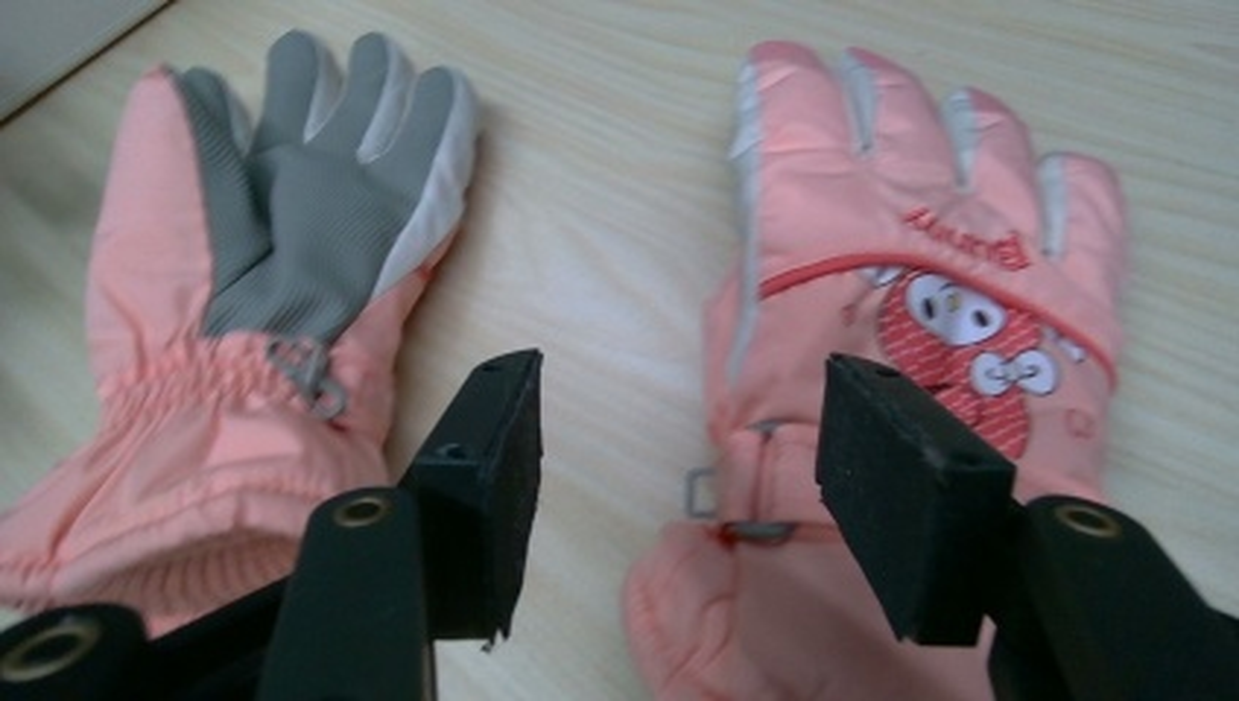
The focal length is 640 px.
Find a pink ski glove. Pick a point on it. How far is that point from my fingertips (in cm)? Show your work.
Where the fingertips would meet: pixel (668, 387), depth: about 11.2 cm
Pink ski glove: pixel (273, 238), depth: about 18.9 cm
Ahead = object depth - fingertip depth = 18.9 - 11.2 = 7.7 cm
Right of the fingertips: about -11.2 cm
Down from the fingertips: about -4.0 cm
Total distance = sqrt(ahead^2 + right^2 + down^2) = sqrt(7.7^2 + (-11.2)^2 + (-4.0)^2) = 14.2 cm
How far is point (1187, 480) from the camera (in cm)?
15.4
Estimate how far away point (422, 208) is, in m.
0.202
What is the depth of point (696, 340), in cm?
19.3
